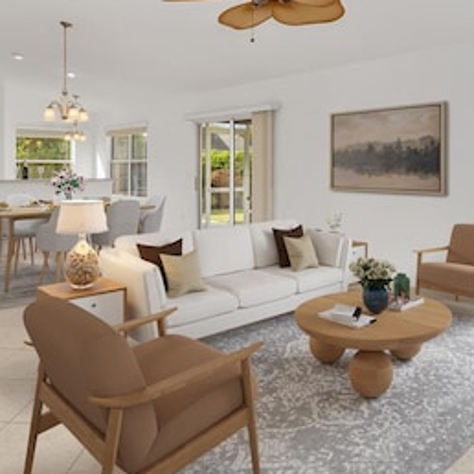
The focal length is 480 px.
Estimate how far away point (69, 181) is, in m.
3.928
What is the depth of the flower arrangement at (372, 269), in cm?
311.8
